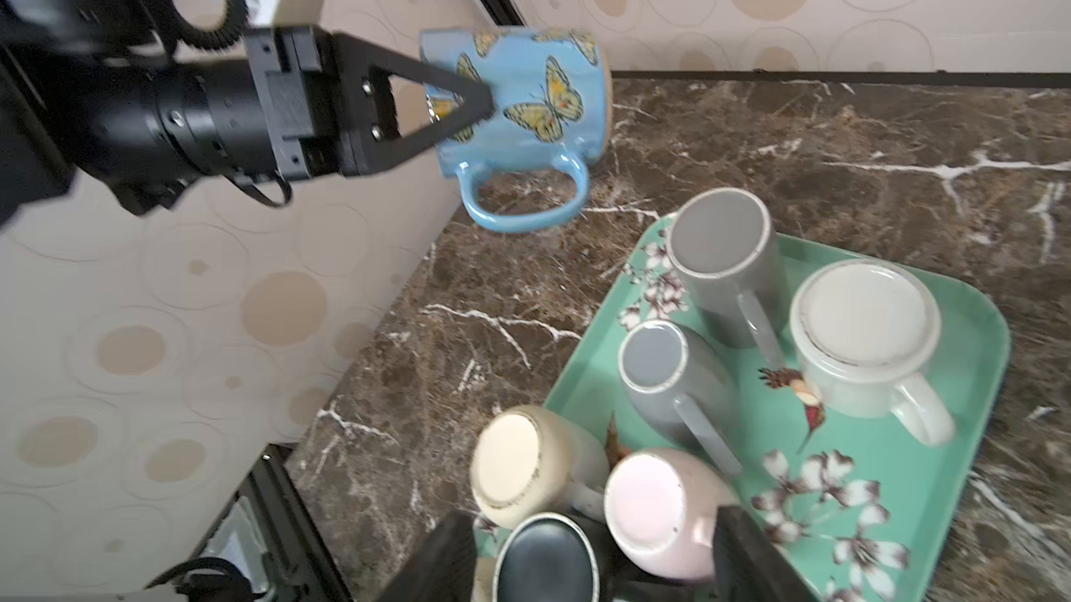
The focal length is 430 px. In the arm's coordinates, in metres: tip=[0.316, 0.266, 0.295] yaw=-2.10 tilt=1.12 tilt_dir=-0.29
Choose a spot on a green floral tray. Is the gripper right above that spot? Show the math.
Green floral tray: at (967, 370)
Spot straight below the gripper: (777, 583)
Offset right in the picture ≈ 0.155 m
Offset up in the picture ≈ 0.116 m
Picture right, in the arm's axes = (cos(yaw), sin(yaw)) = (cos(-2.10), sin(-2.10)) = (-0.505, -0.863)
Picture up, in the arm's axes = (-sin(yaw), cos(yaw)) = (0.863, -0.505)
Move = offset right × picture right + offset up × picture up = 0.155 × (-0.505, -0.863) + 0.116 × (0.863, -0.505) = (0.022, -0.192) m
Goal = tip + move = (0.316, 0.266) + (0.022, -0.192) = (0.338, 0.074) m
Length of the move = √(0.022² + (-0.192)²) = 0.193 m
Lined up (within 0.02 m)? 0.193 ≥ 0.02, so no
